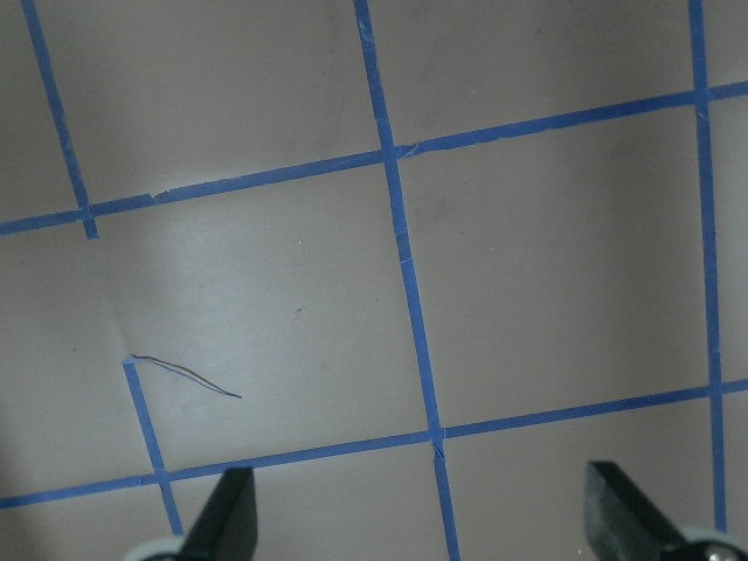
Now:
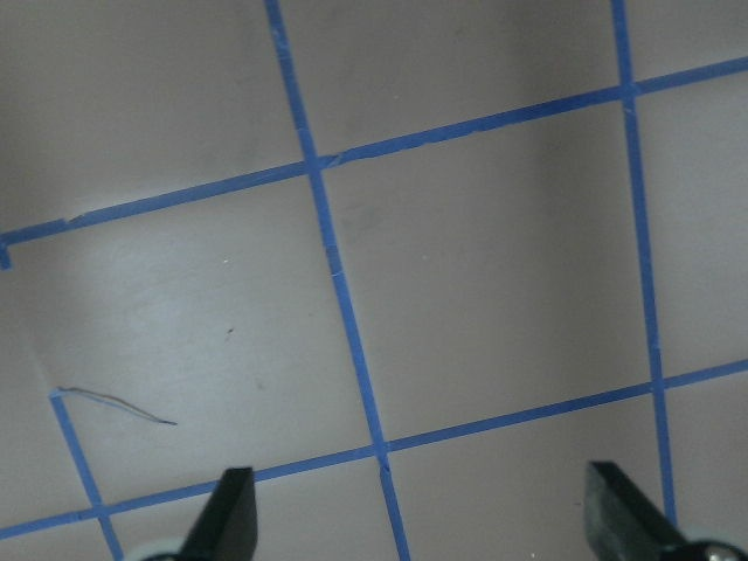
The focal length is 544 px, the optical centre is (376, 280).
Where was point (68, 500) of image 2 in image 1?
[132, 464]
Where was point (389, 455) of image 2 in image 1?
[445, 441]
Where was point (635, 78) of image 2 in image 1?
[709, 84]
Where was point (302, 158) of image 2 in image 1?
[379, 147]
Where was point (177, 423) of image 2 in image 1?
[242, 396]
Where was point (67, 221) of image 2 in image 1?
[152, 196]
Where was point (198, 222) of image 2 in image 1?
[276, 204]
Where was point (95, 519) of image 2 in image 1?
[156, 484]
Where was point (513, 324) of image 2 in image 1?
[574, 319]
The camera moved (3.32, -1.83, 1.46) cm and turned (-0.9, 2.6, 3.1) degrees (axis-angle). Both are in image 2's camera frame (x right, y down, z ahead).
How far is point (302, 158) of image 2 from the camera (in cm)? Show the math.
In image 1: (379, 147)
Lens distortion: small
Without the rotation = (379, 147) rotated by (0.9, -2.6, -3.1) degrees = (347, 138)
Parallax in x = 347 − 302 = 45 px
Pixels from centre = 347 − 376 = -29 px
Depth = (focal length × move right − pixels from centre × move ahead) ÷ parallax = (544 × 3.32 − (-29) × 1.46) ÷ 45 = (1806.08 − (-42.34)) ÷ 45 = 1848.42 ÷ 45 = 41.1 cm
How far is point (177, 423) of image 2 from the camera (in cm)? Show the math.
In image 1: (242, 396)
Lens distortion: small
Without the rotation = (242, 396) rotated by (0.9, -2.6, -3.1) degrees = (222, 396)
Parallax in x = 222 − 177 = 45 px
Pixels from centre = 222 − 376 = -154 px
Depth = (focal length × move right − pixels from centre × move ahead) ÷ parallax = (544 × 3.32 − (-154) × 1.46) ÷ 45 = (1806.08 − (-224.84)) ÷ 45 = 2030.92 ÷ 45 = 45.1 cm
